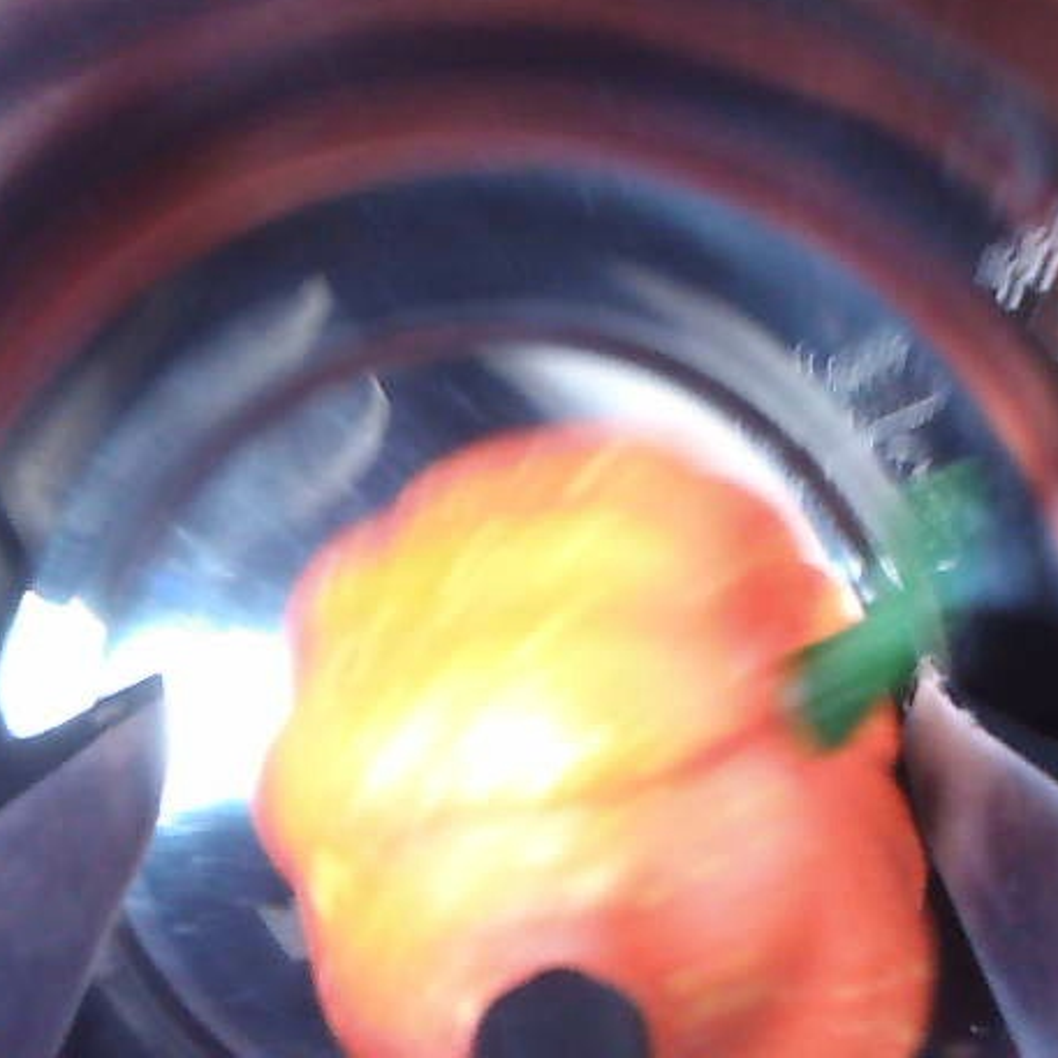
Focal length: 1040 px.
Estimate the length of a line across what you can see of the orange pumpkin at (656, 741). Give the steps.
Real span ≈ 6.5 cm
Edge pixels: (278, 741), (897, 741)
Apparent span = 897 − 278 = 619 px
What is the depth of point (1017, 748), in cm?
9.4
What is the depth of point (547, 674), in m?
0.101
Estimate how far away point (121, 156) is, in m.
0.148
